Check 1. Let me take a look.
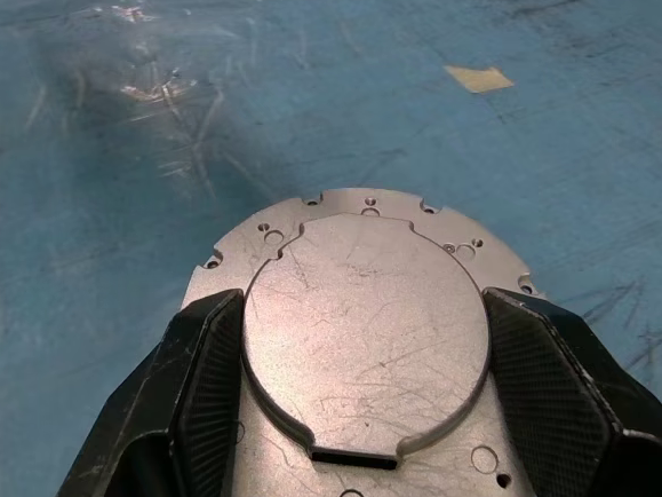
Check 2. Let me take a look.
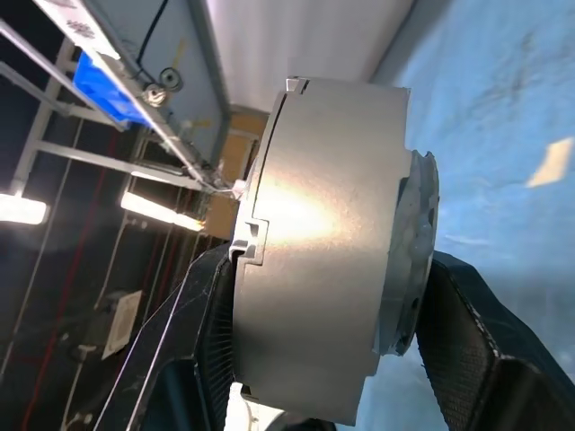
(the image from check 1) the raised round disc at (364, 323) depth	3.7 inches
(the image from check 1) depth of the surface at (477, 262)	4.5 inches
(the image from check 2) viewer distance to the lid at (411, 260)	3.0 inches
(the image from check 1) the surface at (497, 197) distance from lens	7.3 inches
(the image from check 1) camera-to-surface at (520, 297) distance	3.8 inches
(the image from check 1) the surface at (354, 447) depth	3.1 inches
